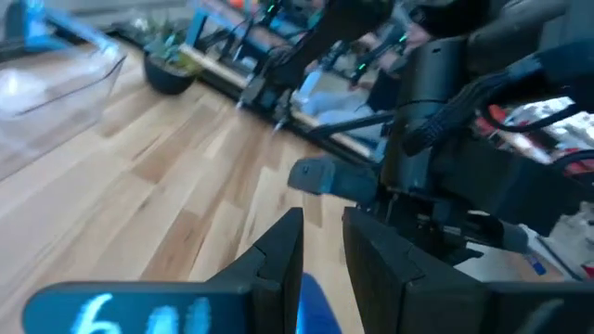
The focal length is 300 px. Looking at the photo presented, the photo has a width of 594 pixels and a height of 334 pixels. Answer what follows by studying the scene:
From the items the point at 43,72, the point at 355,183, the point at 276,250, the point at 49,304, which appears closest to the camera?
the point at 49,304

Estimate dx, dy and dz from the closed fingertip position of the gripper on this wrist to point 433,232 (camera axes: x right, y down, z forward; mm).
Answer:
(81, 23, 93)

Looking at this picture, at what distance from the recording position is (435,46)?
0.209 m

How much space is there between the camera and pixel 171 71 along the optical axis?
1.813ft

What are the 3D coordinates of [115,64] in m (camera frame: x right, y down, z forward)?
(-0.246, -0.141, 0.399)

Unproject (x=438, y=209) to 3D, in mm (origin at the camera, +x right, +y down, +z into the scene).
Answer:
(92, 26, 199)

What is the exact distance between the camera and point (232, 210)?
0.445 m

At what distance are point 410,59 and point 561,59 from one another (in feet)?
0.316

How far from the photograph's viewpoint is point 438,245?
0.661 feet

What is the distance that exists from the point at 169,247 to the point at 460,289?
35.4 cm

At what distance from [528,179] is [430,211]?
6.2 centimetres

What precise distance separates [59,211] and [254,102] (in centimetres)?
49.4

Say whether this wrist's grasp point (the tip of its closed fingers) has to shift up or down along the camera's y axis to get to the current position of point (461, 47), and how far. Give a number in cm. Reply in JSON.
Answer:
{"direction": "up", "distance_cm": 10.1}

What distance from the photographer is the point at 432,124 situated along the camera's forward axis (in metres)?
0.192

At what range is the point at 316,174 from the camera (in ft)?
0.568

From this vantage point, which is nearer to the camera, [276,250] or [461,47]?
[276,250]

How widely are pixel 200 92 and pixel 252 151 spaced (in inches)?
8.30

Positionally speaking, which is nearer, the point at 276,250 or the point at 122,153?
the point at 276,250

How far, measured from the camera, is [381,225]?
0.088m

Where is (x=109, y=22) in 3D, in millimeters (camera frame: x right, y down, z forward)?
(-439, -341, 690)

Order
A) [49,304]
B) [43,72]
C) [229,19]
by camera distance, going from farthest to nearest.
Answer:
[229,19]
[43,72]
[49,304]

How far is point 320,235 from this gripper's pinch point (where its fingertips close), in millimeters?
409

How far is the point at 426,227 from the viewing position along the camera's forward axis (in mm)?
202

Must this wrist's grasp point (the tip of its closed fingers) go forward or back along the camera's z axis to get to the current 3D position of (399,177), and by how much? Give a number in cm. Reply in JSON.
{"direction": "forward", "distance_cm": 8.8}

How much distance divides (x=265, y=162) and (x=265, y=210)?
0.139m

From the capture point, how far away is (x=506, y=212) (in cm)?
15.8

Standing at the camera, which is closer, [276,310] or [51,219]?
[276,310]
